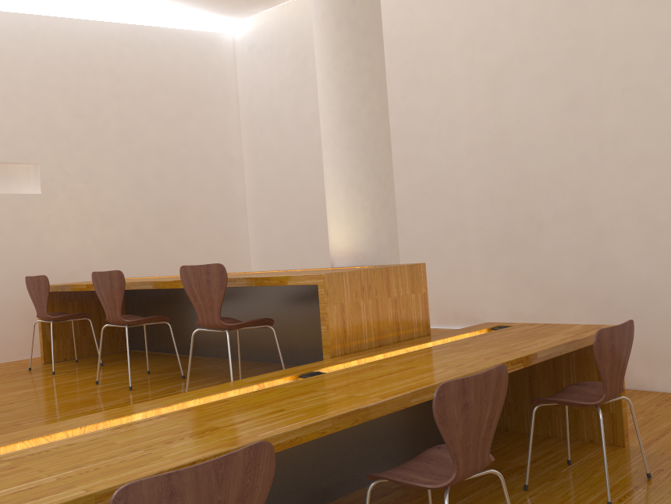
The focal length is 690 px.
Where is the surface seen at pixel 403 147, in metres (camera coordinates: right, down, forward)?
(0.58, -0.90, 5.95)

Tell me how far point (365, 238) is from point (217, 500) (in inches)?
110

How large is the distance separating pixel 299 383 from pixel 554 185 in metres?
3.16

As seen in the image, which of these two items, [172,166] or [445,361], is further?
[172,166]

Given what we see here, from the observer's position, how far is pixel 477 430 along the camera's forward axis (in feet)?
6.72

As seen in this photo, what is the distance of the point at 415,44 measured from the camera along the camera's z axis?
5.81m

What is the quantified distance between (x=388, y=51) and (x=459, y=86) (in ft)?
2.74

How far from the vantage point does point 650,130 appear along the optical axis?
14.9ft

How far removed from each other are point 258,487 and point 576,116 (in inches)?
164

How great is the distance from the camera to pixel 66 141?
6.06 m

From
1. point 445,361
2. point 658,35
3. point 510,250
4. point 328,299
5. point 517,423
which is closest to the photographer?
point 445,361

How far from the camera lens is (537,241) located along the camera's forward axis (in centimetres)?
514

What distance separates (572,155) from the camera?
16.1 ft

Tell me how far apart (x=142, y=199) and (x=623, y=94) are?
168 inches

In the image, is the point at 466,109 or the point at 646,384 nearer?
the point at 646,384

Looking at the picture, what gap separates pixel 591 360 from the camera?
3566 millimetres

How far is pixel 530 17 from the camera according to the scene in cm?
509

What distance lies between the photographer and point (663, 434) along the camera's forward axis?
144 inches

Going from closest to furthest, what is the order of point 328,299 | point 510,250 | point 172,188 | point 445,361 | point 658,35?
1. point 445,361
2. point 328,299
3. point 658,35
4. point 510,250
5. point 172,188

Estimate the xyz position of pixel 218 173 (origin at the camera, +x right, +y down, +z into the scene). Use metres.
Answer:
(-1.23, -0.82, 7.23)

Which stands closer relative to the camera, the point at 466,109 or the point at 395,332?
the point at 395,332

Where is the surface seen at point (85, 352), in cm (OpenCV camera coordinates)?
(-202, 81, 555)

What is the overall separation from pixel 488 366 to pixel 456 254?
3.08 meters
